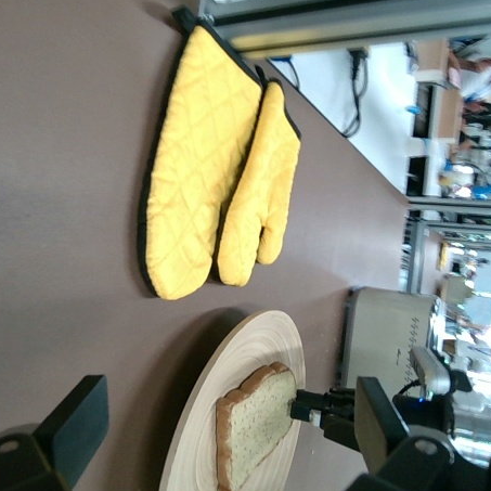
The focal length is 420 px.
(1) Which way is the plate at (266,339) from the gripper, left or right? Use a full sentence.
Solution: With the gripper as reference, the plate sits to the right.
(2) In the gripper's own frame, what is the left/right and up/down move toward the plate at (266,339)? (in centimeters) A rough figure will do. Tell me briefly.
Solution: It's 2 cm to the right and 8 cm down.
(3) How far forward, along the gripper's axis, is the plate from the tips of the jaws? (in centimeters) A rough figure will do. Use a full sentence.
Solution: Along the gripper's pointing direction, the plate lies ahead of the fingertips by 32 cm.
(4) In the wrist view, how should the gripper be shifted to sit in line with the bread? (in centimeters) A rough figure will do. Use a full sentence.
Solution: Centering the claw on the bread means moving it 0 cm to the right and 16 cm down.
